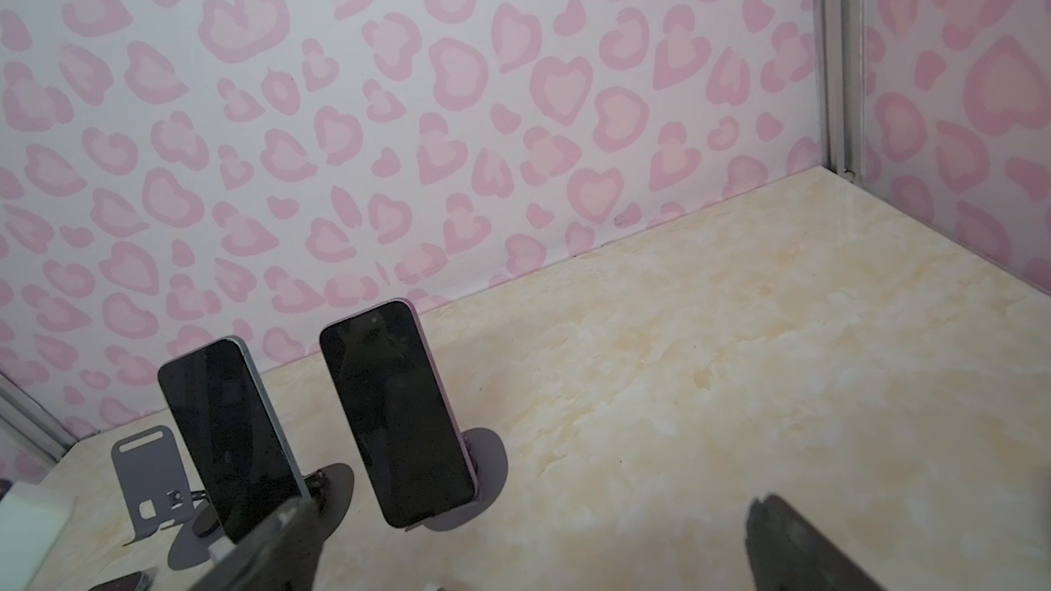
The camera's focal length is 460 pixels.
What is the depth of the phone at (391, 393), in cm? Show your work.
True size ≈ 14.5 cm
Opposite edges: (361, 312), (436, 515)
Size in pixels = √((436 − 361)² + (515 − 312)²) = 216 px
Distance = focal length × true size ÷ size in pixels = 460 × 14.5 ÷ 216 = 30.9 cm
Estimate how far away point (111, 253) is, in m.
0.601
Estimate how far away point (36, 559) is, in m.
0.156
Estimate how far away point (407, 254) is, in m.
0.623
